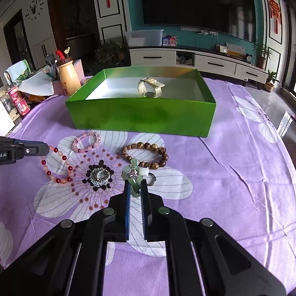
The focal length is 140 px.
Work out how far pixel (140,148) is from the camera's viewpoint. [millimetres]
237 mm

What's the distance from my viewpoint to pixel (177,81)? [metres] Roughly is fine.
0.36 m

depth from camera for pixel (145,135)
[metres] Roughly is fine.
0.26 m

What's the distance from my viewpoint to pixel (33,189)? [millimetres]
179 mm

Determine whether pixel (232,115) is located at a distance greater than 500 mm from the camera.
No

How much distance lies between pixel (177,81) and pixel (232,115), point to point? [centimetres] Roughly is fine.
18 cm

